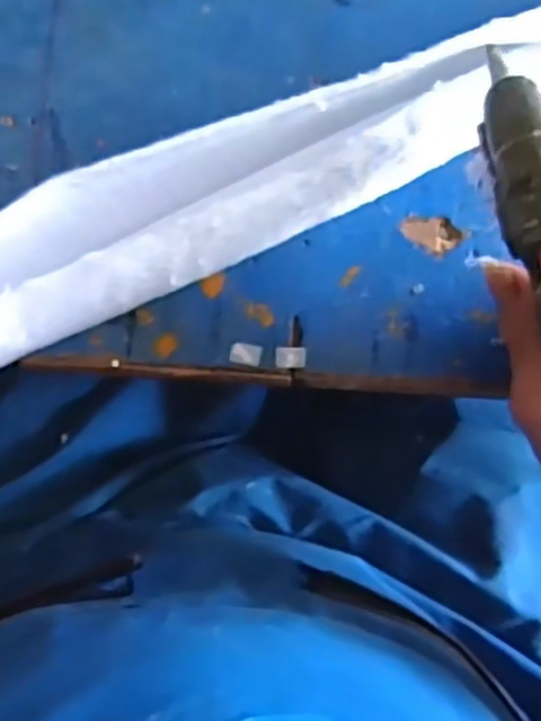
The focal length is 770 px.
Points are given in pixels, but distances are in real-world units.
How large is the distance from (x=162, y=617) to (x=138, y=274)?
0.131 metres

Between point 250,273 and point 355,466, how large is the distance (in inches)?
5.16

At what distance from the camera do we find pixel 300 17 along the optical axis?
32.9 cm

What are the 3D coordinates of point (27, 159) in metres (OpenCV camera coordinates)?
(-0.101, -0.083, 0.319)

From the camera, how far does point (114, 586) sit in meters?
0.324

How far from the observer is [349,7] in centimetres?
33.0

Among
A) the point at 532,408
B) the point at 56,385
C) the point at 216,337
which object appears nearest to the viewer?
the point at 532,408

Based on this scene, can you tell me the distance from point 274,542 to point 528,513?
13.0 cm

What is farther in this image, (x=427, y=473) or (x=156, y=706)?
(x=427, y=473)

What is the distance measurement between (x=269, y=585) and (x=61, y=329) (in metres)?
0.139

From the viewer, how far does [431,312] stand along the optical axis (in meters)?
0.326

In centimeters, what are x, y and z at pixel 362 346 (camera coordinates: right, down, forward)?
(3.8, -0.5, 32.3)

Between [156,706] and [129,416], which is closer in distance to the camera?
[156,706]

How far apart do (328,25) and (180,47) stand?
0.062 meters

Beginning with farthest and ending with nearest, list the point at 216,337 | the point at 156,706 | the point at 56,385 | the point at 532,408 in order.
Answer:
1. the point at 56,385
2. the point at 216,337
3. the point at 532,408
4. the point at 156,706

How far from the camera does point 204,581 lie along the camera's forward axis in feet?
1.073

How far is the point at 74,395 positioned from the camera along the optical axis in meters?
0.408

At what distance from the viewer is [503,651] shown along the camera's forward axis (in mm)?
362

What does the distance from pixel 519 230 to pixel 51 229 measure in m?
0.171

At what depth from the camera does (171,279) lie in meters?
0.301

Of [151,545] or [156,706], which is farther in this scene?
[151,545]

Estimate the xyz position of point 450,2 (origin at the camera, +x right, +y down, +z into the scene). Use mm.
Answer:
(75, -149, 333)

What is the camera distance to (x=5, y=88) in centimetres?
32.0
